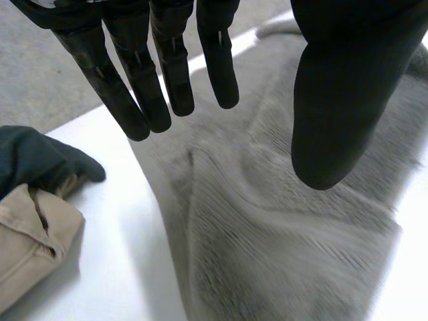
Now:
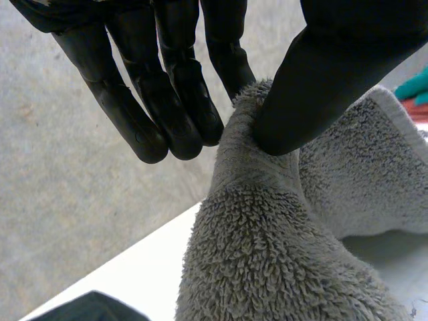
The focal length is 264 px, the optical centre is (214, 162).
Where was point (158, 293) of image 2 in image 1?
[110, 144]
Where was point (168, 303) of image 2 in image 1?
[121, 151]
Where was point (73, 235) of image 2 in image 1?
[4, 92]
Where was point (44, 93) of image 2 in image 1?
out of view
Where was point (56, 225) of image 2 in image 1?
out of view
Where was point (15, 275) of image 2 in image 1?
out of view
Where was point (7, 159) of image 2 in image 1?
out of view
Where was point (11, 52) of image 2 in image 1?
out of view
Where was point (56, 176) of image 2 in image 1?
out of view
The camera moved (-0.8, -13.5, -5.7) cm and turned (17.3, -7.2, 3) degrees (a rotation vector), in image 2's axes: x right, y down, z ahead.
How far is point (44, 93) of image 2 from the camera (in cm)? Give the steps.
Same point in image 1: out of view, so can't triangulate
Depth by eye ~ 58.6 cm
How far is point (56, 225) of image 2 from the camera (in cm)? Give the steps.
Same point in image 1: out of view, so can't triangulate
Depth by eye ~ 64.0 cm
